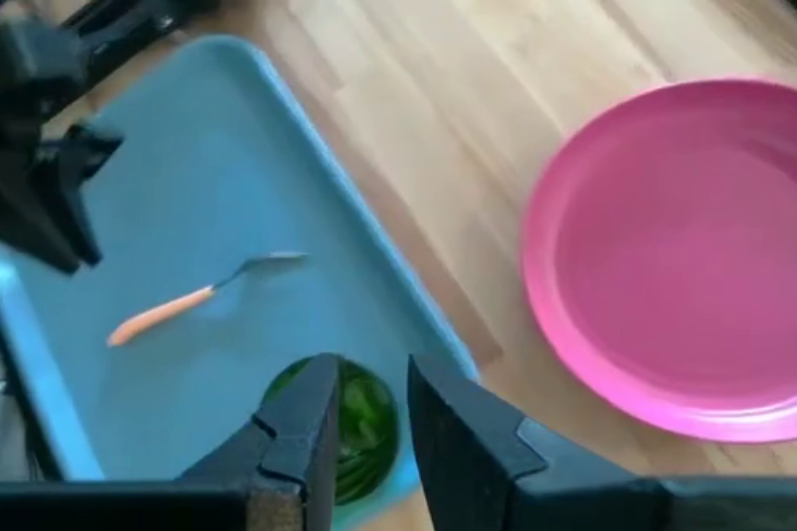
### Would moving the gripper 50 centimetres in its pointing direction leave it still before the pink-red plate near [676, 226]? Format: JSON
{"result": false}

### I want to know the distance between the gripper fingertips and the orange-tan handle near [152, 316]. Answer in cm. Roughly is fine. Format: JSON
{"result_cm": 41}

### Hey, is the grey-blue tray near [222, 187] within 89 centimetres of your fingertips right now? Format: JSON
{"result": true}

### To get my fingers lined up with the pink-red plate near [676, 226], which way and how far do I move sideways in cm? Roughly is fine. Format: JSON Use signs: + is right.
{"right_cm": 25}

